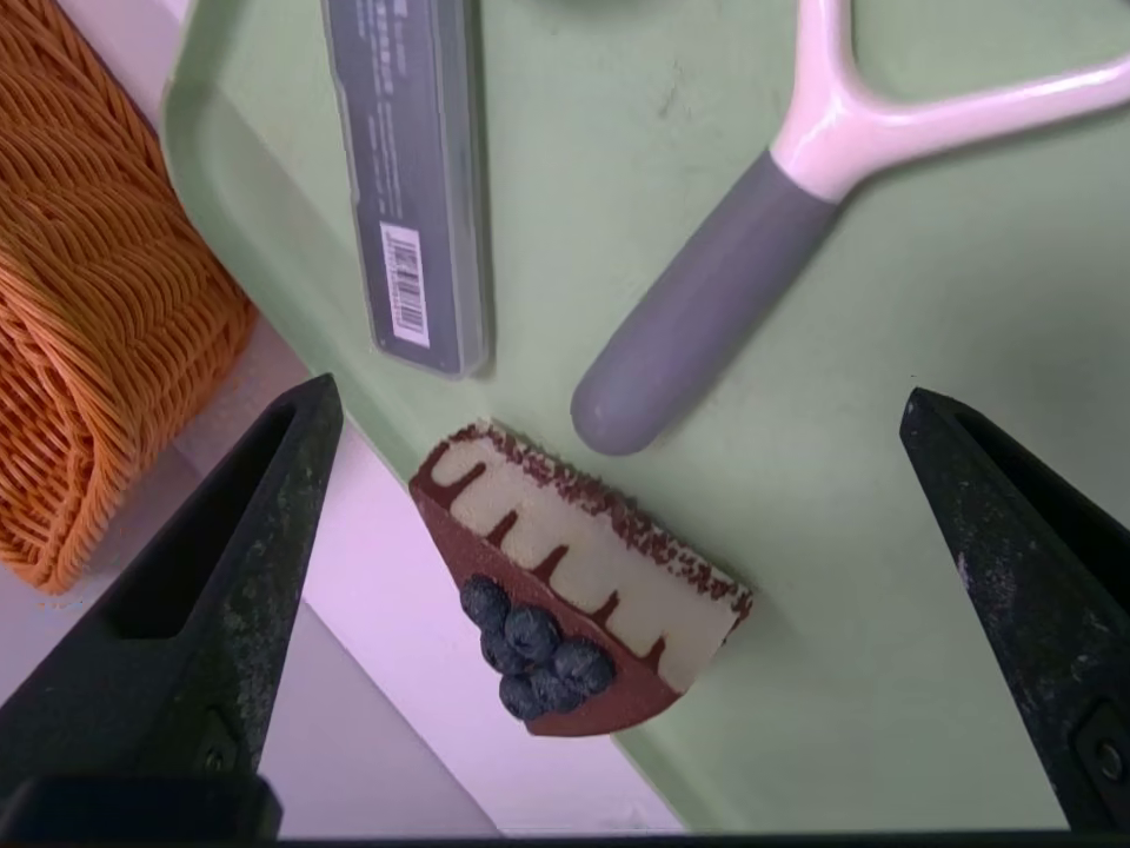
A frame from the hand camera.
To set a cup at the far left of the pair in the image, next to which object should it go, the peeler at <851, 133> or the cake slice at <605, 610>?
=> the cake slice
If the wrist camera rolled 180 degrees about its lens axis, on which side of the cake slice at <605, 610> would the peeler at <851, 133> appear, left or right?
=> left
